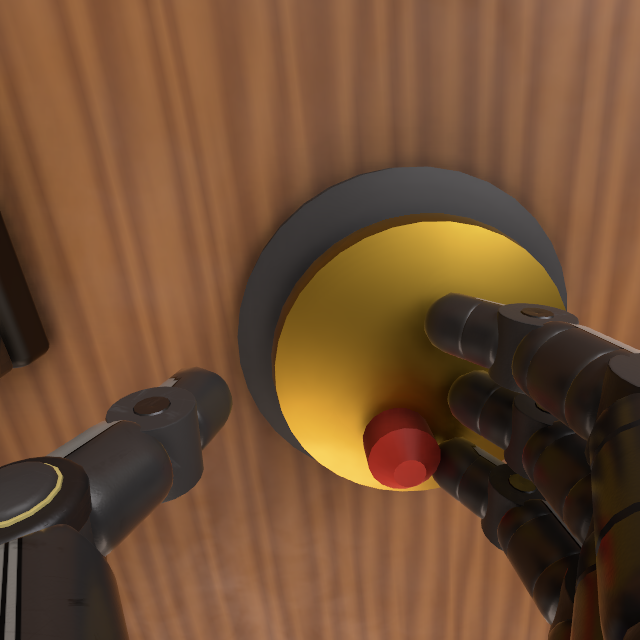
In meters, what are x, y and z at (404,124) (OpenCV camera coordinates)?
(0.037, -0.085, 0.179)

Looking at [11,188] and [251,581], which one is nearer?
[11,188]

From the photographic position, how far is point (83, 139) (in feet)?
0.573

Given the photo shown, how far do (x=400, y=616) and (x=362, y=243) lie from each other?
0.879ft

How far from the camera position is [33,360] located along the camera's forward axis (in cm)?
18.9

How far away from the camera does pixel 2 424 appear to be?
8.56 inches

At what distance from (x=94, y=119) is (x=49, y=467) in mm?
144

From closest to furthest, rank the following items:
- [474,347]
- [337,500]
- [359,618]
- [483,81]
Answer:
1. [474,347]
2. [483,81]
3. [337,500]
4. [359,618]

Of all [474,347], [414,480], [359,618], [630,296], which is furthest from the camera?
[359,618]

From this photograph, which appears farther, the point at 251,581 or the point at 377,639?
the point at 377,639

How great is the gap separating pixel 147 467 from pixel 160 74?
0.498ft

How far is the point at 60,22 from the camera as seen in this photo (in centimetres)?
16.1

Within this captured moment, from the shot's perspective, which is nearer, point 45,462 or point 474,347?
point 45,462

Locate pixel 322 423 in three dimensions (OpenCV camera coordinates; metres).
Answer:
(0.001, 0.043, 0.173)

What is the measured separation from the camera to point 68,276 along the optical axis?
19.3 centimetres

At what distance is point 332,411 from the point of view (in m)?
0.169

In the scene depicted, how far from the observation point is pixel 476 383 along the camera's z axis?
14.7 centimetres

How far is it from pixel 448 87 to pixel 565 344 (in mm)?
128

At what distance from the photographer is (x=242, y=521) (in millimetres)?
248

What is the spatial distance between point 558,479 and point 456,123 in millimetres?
146

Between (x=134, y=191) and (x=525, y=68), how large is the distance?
0.576 feet

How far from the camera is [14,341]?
0.592 ft

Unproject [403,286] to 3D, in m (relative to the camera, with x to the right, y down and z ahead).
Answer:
(0.031, -0.012, 0.153)
